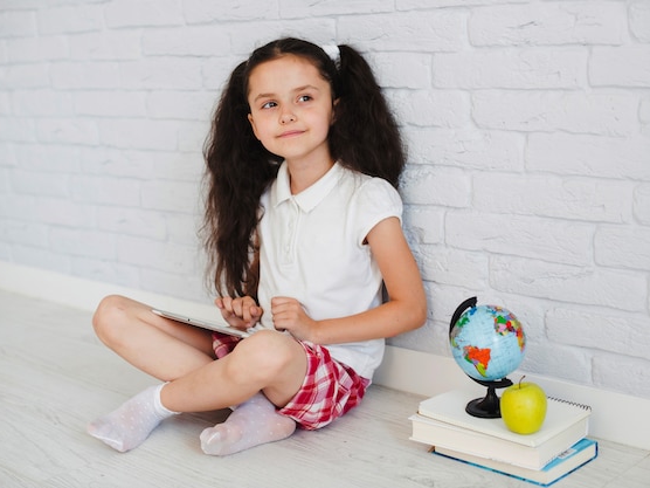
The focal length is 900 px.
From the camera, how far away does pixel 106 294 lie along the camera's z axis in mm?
2410

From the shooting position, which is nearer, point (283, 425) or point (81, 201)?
point (283, 425)

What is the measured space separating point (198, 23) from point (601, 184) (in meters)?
1.01

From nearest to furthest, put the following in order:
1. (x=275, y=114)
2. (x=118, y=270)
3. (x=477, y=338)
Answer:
(x=477, y=338) < (x=275, y=114) < (x=118, y=270)

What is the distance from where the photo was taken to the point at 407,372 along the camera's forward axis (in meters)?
1.80

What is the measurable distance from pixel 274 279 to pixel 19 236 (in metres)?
1.16

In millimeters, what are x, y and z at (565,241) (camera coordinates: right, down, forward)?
(405, -4, 1514)

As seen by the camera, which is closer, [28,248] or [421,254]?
[421,254]

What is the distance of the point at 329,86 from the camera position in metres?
1.69

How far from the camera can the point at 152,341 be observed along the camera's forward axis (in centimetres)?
170

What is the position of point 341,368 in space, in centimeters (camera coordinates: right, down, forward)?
(3, 23, 166)

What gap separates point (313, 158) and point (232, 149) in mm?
207

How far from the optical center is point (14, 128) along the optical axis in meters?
2.55

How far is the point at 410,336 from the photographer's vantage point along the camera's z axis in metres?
1.78

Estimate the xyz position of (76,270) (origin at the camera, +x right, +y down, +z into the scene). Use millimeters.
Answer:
(-682, 74, 2482)

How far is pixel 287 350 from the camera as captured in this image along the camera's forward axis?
150cm

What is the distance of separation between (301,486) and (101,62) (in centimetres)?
131

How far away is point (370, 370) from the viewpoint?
172 cm

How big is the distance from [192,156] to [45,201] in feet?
2.06

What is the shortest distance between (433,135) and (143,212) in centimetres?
89

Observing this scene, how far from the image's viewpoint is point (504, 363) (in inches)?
55.8

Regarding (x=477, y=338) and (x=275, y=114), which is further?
(x=275, y=114)

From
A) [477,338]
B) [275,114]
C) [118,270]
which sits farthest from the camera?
[118,270]
